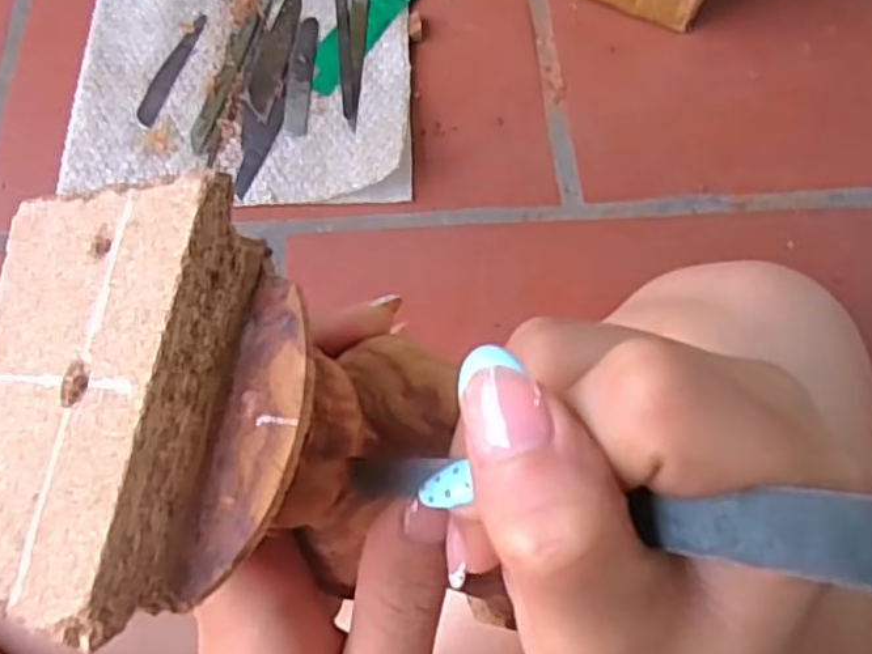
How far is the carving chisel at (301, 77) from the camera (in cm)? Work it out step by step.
Opposite edges: (307, 17), (293, 137)
Real size ≈ 11.3 cm
Size in the image = sqrt((307 - 293)^2 + (137 - 17)^2) = 121 px
Focal length ≈ 770 px
Distance from the camera = focal length * real size / size in the image = 770 * 11.3 / 121 = 71.9 cm
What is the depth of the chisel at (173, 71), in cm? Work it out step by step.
Opposite edges: (200, 14), (141, 125)
Real size ≈ 11.9 cm
Size in the image = sqrt((200 - 141)^2 + (125 - 14)^2) = 126 px
Distance from the camera = focal length * real size / size in the image = 770 * 11.9 / 126 = 72.7 cm
